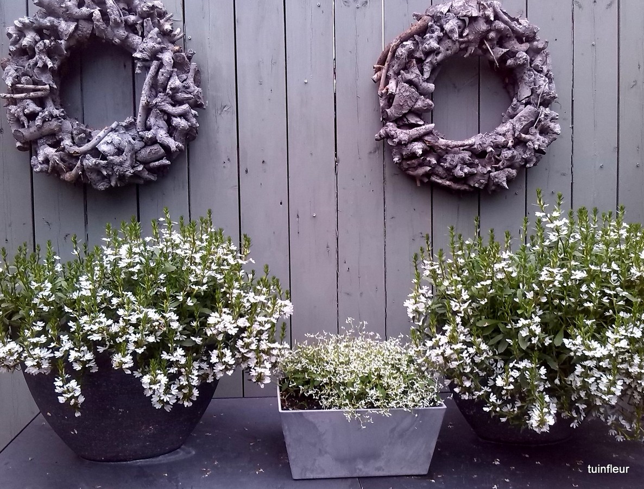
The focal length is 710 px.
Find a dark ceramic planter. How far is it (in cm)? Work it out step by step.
Location: (117, 417)
Endpoints: (37, 405), (196, 426)
Size in the image = sqrt((196 - 37)**2 + (426 - 405)**2) = 160 px
Real size ~ 38.1 cm
Distance from the camera = focal length * real size / size in the image = 710 * 38.1 / 160 = 169.1 cm
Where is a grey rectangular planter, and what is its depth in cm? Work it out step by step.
Location: (359, 443)
Endpoints: (286, 444), (435, 440)
Size in the image = sqrt((435 - 286)**2 + (444 - 440)**2) = 149 px
Real size ~ 35.1 cm
Distance from the camera = focal length * real size / size in the image = 710 * 35.1 / 149 = 167.3 cm
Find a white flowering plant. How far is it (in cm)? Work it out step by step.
Location: (355, 374)
Endpoints: (277, 368), (436, 382)
Size in the image = sqrt((436 - 277)**2 + (382 - 368)**2) = 160 px
Real size ~ 39.2 cm
Distance from the camera = focal length * real size / size in the image = 710 * 39.2 / 160 = 174.0 cm
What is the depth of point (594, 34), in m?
2.242
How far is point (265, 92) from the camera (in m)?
2.186
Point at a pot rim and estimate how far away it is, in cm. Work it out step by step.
Location: (357, 410)
Endpoints: (278, 406), (444, 409)
Size in the image = sqrt((444 - 278)**2 + (409 - 406)**2) = 166 px
Real size ~ 39.7 cm
Distance from the camera = focal length * real size / size in the image = 710 * 39.7 / 166 = 169.8 cm
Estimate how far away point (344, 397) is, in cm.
168.4
